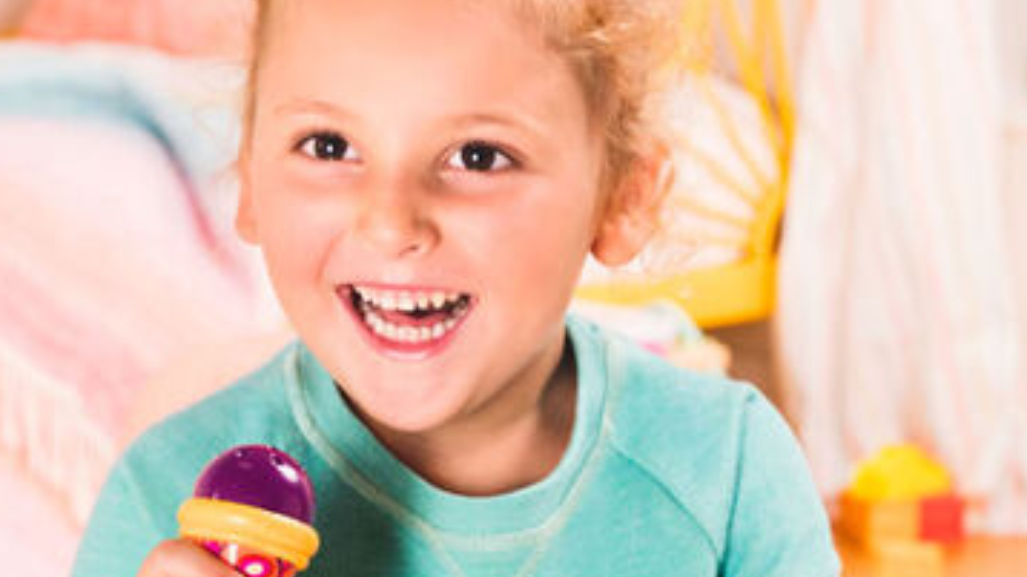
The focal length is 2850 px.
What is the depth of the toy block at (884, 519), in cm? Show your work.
Edge pixels: (838, 523), (920, 523)
Actual size ≈ 9.4 cm
Size in the image = 920 - 838 = 82 px
Depth = focal length × actual size / size in the image = 2850 × 9.4 / 82 = 326.7 cm
